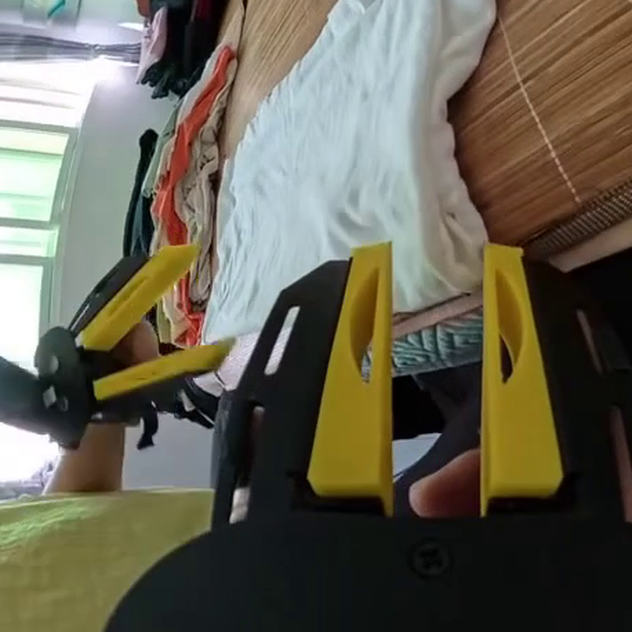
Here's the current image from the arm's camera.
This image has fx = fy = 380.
[INFO] the spot at pixel (x=116, y=238) distance from viewpoint: 244.0 cm
[INFO] dist the spot at pixel (x=224, y=80) to the spot at pixel (x=570, y=155): 110.8 cm
[INFO] distance between the spot at pixel (x=478, y=131) and the spot at pixel (x=287, y=175): 33.6 cm
